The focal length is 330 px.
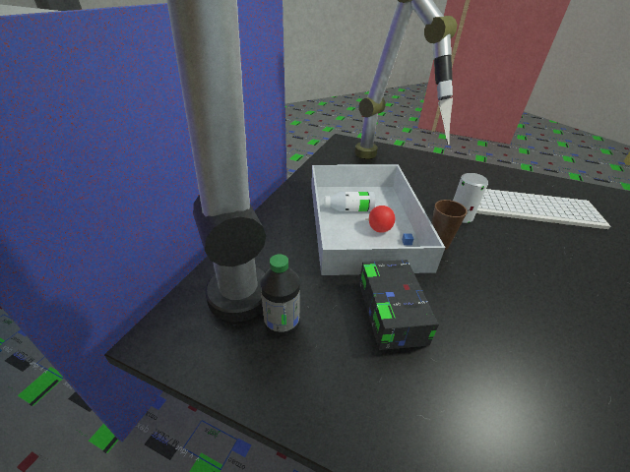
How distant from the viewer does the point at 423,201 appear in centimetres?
97.8

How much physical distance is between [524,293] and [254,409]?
59.2 centimetres

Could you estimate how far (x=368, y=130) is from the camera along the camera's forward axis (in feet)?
3.712

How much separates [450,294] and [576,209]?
55.4cm

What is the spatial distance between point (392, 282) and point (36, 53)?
0.736 m

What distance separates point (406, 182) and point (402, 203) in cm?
6.4

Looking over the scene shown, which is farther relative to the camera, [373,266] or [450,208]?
[450,208]

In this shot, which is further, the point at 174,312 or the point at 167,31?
the point at 167,31

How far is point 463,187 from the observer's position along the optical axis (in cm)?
84.3

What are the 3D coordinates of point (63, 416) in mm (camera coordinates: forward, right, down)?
(1080, -824, 592)

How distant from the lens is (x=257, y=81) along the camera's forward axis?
45.71 inches

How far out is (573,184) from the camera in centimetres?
108.7

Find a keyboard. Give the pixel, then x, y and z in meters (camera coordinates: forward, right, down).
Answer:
(541,208), at (0.933, 0.643, -0.077)

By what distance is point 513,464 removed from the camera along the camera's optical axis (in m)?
0.455

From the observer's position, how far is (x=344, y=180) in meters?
1.007

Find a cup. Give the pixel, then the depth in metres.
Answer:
(447, 222), 0.744 metres

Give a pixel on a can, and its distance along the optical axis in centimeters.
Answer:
(471, 194), 83.7 centimeters

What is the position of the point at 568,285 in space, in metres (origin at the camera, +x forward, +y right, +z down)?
(0.726, 0.558, 0.109)

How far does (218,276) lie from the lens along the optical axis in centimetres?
59.8

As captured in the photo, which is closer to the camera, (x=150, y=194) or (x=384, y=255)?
(x=384, y=255)

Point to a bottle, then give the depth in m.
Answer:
[281, 297], 0.534 m
